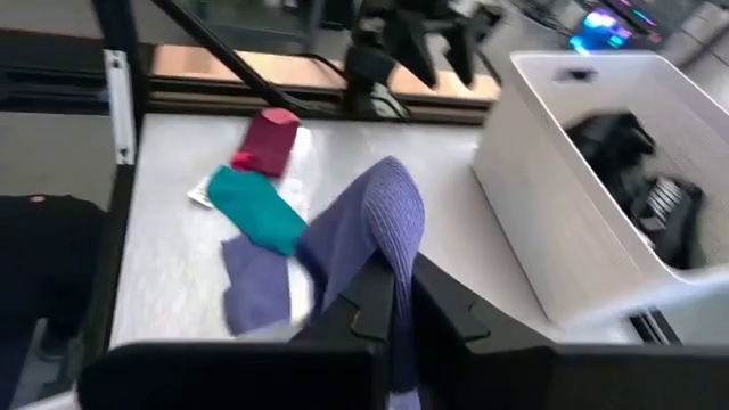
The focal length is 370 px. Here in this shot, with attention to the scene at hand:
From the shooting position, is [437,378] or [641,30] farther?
[641,30]

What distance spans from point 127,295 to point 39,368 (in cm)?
9.5

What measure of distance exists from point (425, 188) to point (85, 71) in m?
0.560

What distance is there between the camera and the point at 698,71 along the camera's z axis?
8.226 ft

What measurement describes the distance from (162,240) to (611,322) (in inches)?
26.31

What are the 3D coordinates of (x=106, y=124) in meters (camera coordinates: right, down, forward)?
(-0.381, -0.119, 0.542)

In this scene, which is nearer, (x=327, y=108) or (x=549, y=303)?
(x=549, y=303)

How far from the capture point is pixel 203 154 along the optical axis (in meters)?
0.556

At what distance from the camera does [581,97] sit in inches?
25.02

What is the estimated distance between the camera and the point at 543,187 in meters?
0.506

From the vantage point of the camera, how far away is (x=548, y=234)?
51.5 centimetres

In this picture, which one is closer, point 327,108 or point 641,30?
point 327,108

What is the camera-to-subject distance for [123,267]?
435 mm

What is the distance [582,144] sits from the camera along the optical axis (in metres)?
0.498

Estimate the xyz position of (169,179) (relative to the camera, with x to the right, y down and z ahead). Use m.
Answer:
(-0.273, -0.036, 0.517)

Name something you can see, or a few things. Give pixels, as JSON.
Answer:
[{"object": "purple garment", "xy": [370, 232]}]

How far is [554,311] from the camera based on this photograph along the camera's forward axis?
53.3cm

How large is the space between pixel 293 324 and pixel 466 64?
367mm
